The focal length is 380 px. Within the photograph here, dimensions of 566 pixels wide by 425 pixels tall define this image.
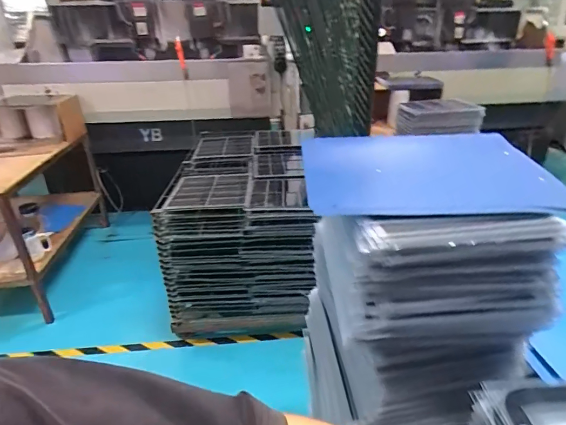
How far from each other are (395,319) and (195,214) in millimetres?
999

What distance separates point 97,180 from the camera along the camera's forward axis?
2422mm

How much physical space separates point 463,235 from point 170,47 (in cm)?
247.0

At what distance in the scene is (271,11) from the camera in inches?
73.27

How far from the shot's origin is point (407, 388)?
44.8 cm

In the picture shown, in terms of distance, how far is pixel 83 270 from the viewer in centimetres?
227.5

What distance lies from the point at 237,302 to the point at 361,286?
1129 mm

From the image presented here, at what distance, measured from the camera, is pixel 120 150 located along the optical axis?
243.8cm

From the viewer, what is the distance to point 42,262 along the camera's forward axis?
1.742m

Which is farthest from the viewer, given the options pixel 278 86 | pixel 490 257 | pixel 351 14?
pixel 278 86

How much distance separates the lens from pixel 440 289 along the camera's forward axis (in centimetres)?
38.8

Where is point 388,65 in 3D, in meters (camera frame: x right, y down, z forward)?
(0.599, -0.836, 2.148)

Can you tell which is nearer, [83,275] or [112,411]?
[112,411]

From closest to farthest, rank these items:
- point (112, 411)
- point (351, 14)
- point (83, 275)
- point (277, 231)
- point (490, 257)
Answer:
point (112, 411) < point (490, 257) < point (351, 14) < point (277, 231) < point (83, 275)

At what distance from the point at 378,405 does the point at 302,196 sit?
1.094m

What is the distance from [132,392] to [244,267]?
1114 millimetres

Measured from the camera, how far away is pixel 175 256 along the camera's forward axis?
1371 millimetres

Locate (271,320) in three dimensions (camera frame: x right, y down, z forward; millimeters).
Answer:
(-43, 421, 1483)

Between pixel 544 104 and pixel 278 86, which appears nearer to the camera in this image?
pixel 278 86

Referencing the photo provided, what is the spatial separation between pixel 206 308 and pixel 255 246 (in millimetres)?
343

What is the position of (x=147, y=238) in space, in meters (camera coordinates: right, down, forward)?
(-0.821, 0.159, 2.320)

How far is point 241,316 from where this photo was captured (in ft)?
4.855
